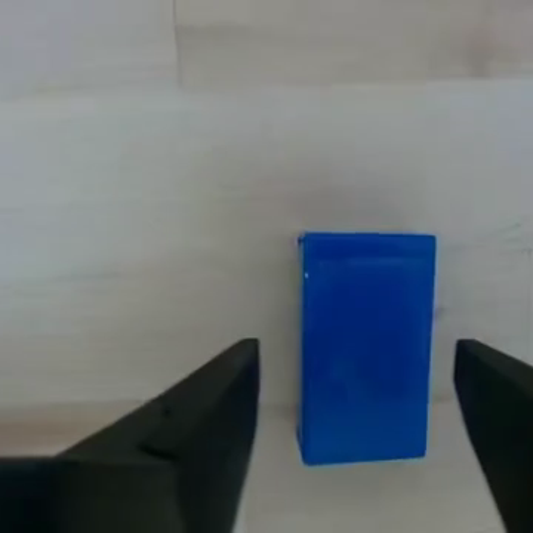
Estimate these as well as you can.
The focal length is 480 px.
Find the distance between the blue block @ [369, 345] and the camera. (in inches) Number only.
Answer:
4.4
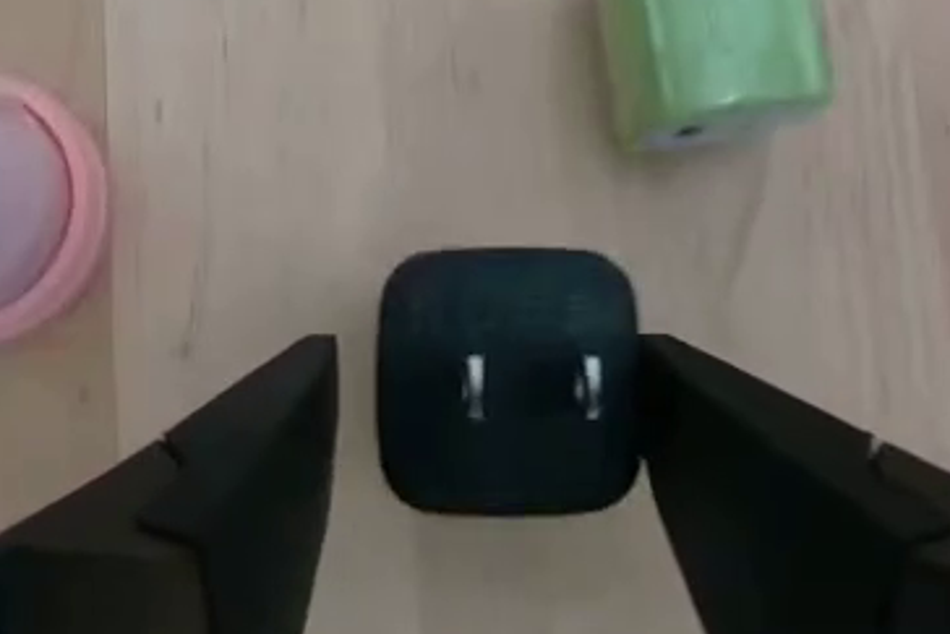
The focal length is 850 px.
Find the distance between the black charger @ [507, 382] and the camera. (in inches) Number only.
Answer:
3.8
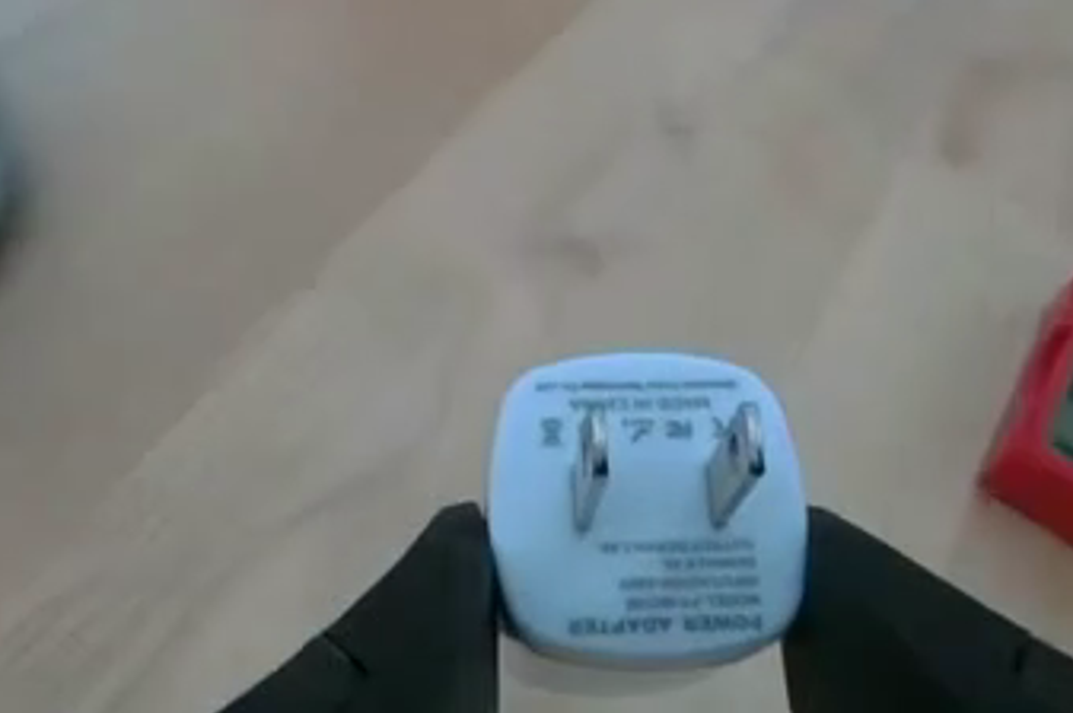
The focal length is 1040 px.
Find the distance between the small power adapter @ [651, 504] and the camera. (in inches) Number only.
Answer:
3.7
